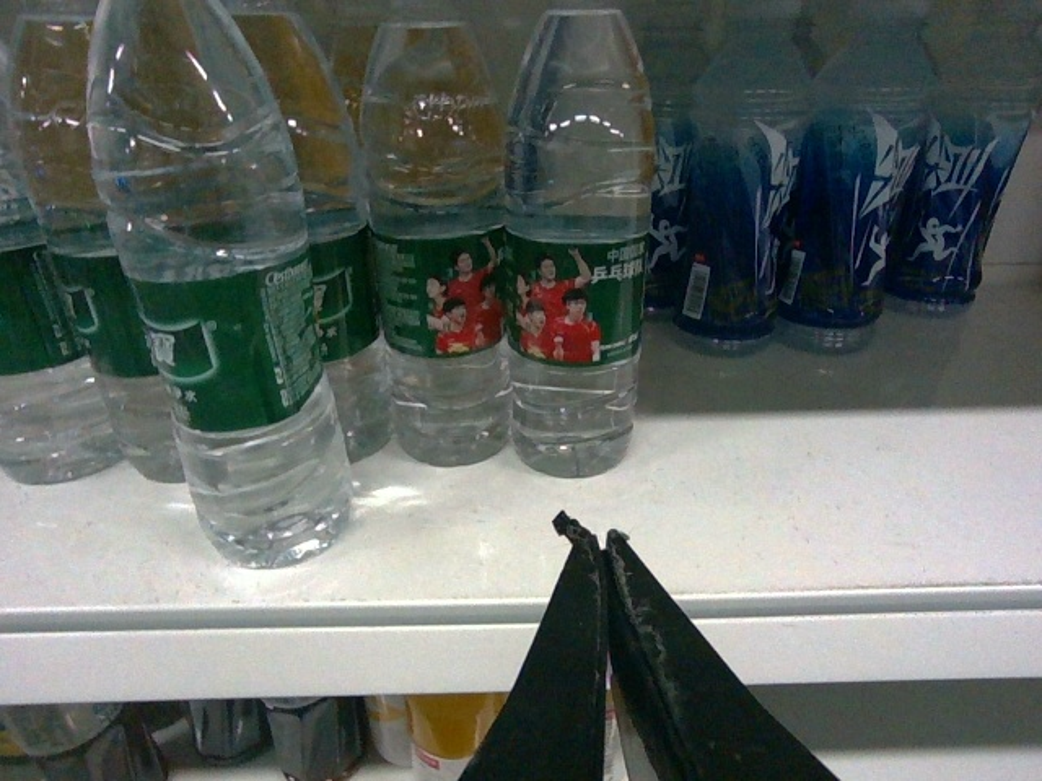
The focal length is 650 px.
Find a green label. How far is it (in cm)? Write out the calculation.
Pixel: (233, 340)
Edges: (222, 278), (245, 428)
Apparent size = sqrt((245 - 222)^2 + (428 - 278)^2) = 152 px
Actual size: about 5.2 cm
Depth = focal length * actual size / apparent size = 650 * 5.2 / 152 = 22.2 cm
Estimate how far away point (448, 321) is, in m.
0.285
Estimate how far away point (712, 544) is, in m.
0.278
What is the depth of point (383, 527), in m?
0.290
